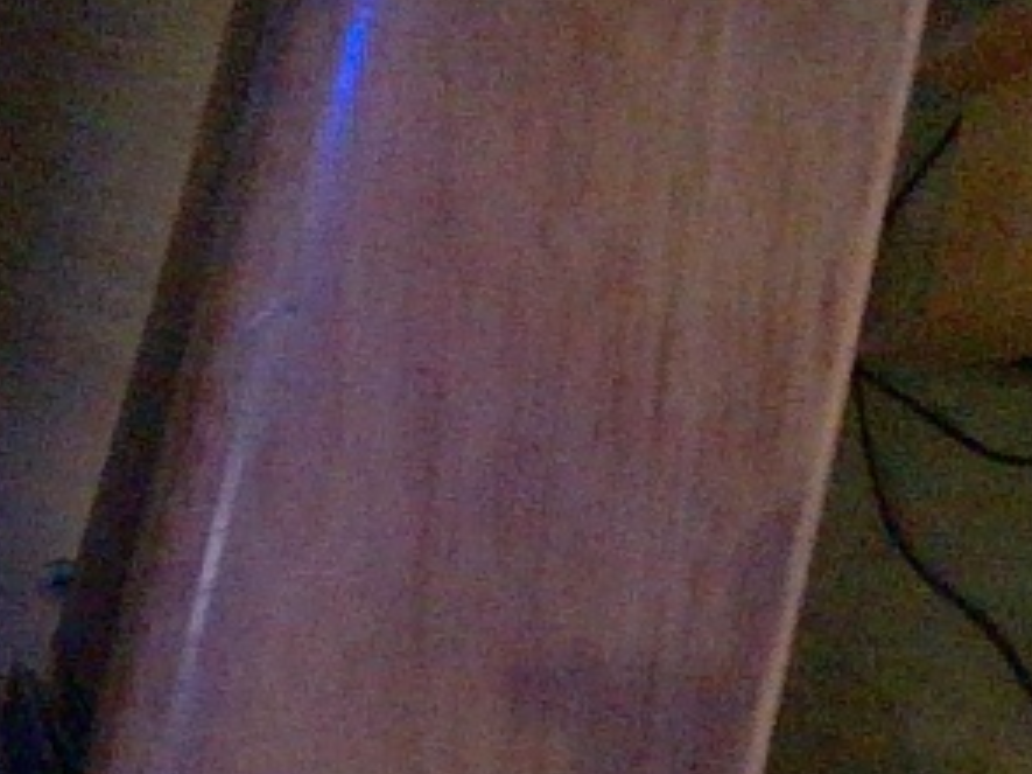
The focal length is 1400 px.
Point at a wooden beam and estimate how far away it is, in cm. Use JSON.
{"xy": [474, 537], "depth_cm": 9.3}
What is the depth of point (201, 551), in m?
0.090
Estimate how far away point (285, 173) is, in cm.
9.1
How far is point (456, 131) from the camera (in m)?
0.092
